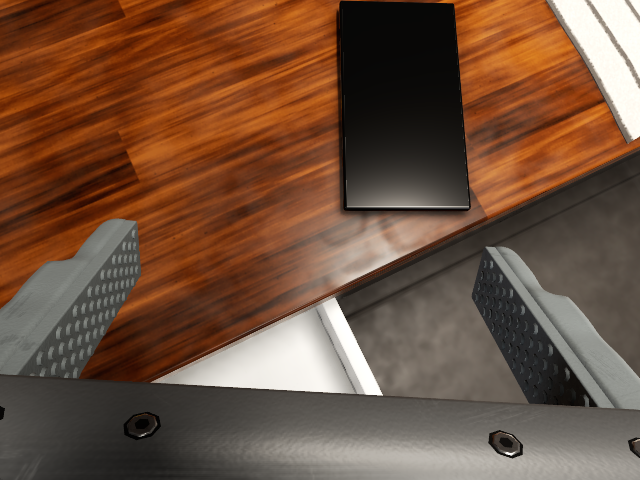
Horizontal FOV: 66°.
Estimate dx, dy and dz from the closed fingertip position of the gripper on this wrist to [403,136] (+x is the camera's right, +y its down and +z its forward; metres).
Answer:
(0.061, -0.079, 0.183)

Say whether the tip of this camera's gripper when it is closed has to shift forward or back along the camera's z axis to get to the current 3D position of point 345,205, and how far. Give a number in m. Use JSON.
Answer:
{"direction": "forward", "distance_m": 0.170}

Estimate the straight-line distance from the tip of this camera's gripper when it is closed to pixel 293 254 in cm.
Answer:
17.2

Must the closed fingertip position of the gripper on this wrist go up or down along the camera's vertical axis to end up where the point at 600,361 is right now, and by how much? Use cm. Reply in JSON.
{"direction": "down", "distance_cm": 2.0}

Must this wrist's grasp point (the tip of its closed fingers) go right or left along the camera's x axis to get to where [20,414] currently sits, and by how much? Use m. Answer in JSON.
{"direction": "left", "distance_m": 0.038}

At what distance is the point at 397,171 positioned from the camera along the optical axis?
34.1 centimetres

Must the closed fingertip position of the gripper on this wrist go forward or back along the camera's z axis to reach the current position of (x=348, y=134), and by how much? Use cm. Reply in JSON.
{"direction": "forward", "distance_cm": 18.1}

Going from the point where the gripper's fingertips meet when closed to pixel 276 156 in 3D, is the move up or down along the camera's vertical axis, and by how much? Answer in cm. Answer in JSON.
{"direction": "up", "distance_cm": 6.5}

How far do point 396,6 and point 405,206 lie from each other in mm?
155

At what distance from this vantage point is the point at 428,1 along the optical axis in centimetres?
38.5

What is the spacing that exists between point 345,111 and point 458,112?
0.081 m

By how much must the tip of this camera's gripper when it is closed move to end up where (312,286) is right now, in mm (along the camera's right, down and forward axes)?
(-2, 24, 167)

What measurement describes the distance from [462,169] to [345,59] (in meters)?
0.115

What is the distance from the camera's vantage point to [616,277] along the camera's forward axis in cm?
127.9

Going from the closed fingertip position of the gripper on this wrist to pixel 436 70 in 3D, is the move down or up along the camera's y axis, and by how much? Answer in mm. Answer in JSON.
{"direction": "up", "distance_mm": 129}

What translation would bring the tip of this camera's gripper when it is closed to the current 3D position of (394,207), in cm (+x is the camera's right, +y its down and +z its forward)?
(5.3, -2.9, 17.1)

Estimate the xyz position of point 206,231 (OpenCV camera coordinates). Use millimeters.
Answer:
(-77, -6, 336)

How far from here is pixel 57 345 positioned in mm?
107

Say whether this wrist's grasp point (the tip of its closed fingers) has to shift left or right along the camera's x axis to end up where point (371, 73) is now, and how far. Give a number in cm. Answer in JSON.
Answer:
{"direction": "right", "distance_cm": 4.0}

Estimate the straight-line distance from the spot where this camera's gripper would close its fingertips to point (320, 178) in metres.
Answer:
0.191
